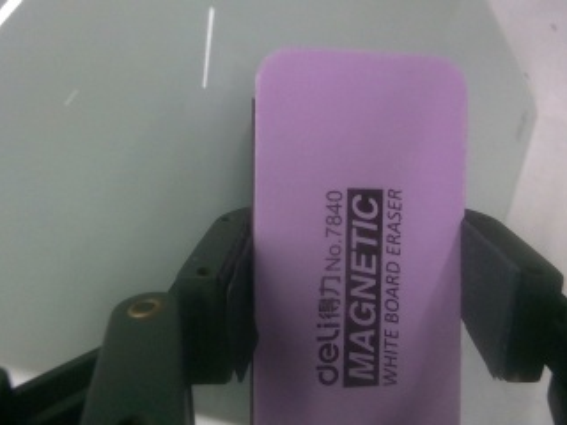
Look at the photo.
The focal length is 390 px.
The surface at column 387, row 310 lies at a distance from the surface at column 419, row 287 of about 8 millimeters.
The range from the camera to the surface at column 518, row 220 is 204 millimeters.
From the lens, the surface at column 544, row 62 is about 243 millimeters away.
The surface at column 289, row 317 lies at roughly 77 millimeters from the camera.
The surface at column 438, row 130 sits 80 millimeters from the camera.
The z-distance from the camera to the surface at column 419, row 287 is 78 millimeters.
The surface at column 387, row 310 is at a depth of 77 millimeters.
